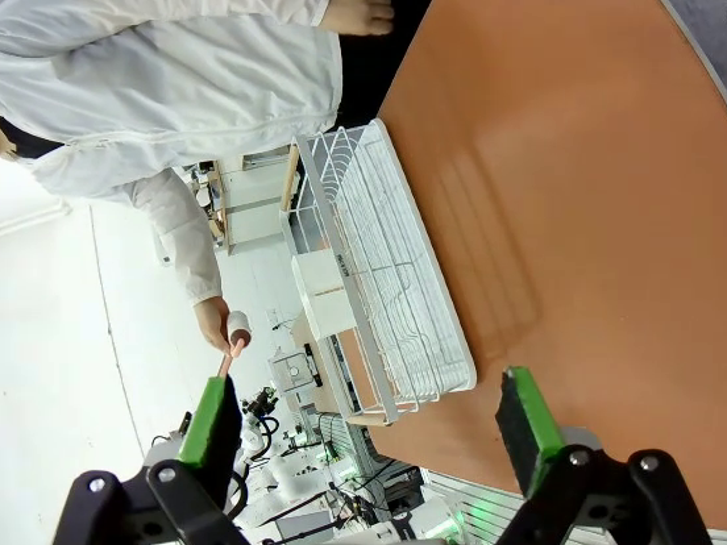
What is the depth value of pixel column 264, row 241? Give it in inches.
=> roughly 218 in
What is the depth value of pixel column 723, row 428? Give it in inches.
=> roughly 11 in
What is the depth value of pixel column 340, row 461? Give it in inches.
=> roughly 95 in
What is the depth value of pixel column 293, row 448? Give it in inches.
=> roughly 116 in
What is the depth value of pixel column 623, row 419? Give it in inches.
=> roughly 15 in
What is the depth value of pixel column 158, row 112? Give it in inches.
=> roughly 25 in
